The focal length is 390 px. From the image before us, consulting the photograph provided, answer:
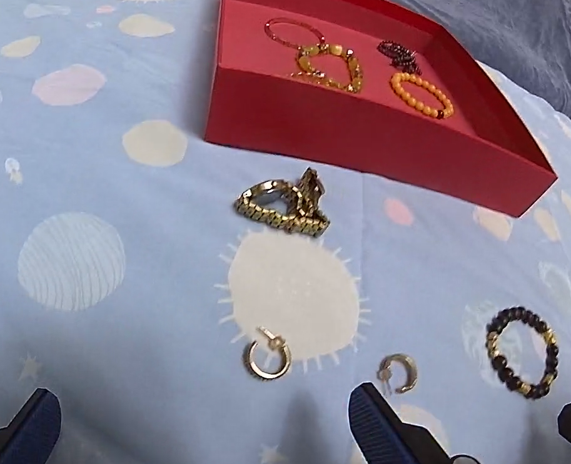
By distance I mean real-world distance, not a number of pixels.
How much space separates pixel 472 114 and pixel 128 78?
0.971ft

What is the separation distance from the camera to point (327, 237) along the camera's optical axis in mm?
187

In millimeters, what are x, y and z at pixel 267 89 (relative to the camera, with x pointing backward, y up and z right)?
(-174, 68, -6)

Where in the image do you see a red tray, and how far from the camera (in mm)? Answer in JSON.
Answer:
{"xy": [358, 136], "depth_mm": 201}

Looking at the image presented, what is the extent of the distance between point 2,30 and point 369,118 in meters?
0.301

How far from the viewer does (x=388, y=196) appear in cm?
22.0

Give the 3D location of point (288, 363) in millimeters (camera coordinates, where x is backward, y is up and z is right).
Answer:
(-142, -50, 2)

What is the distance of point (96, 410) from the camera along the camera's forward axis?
109 mm

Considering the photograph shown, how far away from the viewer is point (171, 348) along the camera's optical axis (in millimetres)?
132

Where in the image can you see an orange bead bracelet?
(420,94)

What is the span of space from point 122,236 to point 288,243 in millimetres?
74

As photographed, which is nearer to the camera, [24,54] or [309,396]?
[309,396]

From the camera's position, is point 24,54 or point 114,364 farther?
point 24,54

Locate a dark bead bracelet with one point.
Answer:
(522, 351)

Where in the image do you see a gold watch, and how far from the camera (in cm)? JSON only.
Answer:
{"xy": [281, 204], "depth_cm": 18.9}

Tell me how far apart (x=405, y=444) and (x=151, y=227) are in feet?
0.427

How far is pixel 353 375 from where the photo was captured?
14.9cm

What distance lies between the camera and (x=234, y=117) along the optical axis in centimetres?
18.7

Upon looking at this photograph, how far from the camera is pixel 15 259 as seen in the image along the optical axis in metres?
0.129

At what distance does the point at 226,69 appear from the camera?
0.163m

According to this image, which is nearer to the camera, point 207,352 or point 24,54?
point 207,352
